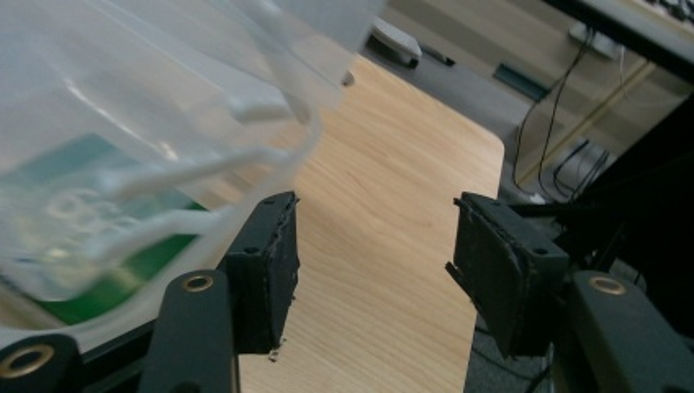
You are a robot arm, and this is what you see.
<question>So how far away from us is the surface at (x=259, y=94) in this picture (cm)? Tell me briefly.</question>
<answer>The surface at (x=259, y=94) has a depth from the camera of 38.1 centimetres.</answer>
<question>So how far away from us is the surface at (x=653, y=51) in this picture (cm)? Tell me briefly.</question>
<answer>The surface at (x=653, y=51) has a depth from the camera of 92.0 centimetres.</answer>
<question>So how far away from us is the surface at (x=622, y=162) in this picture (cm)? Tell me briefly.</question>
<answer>The surface at (x=622, y=162) has a depth from the camera of 109.1 centimetres.</answer>
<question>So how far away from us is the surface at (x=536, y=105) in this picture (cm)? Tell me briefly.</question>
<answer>The surface at (x=536, y=105) has a depth from the camera of 133.7 centimetres.</answer>
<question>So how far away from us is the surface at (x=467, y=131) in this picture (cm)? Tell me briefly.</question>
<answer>The surface at (x=467, y=131) has a depth from the camera of 49.0 centimetres.</answer>
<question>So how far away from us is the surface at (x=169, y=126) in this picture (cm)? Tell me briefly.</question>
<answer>The surface at (x=169, y=126) has a depth from the camera of 31.7 centimetres.</answer>
